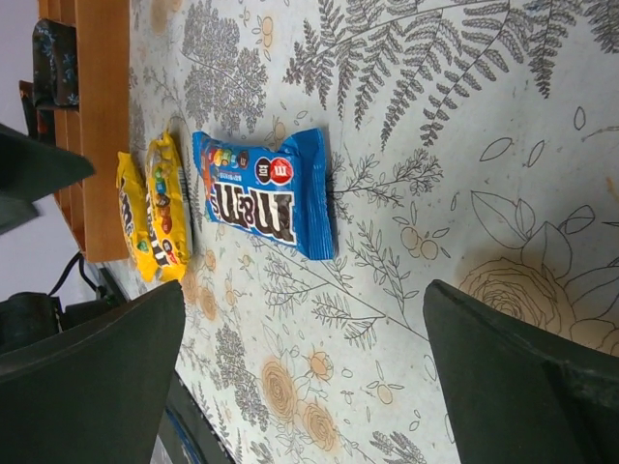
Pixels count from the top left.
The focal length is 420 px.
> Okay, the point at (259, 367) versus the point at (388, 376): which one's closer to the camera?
the point at (388, 376)
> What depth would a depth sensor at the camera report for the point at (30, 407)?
about 6.6 cm
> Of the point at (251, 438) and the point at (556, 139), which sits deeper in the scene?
the point at (251, 438)
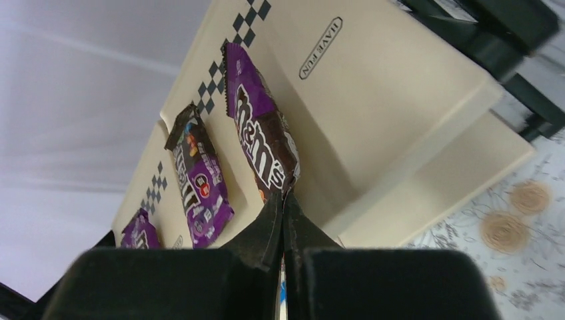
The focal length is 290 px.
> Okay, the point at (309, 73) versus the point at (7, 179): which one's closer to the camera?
the point at (309, 73)
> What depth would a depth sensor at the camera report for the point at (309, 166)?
about 16.8 cm
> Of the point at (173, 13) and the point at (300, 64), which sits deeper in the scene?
the point at (173, 13)
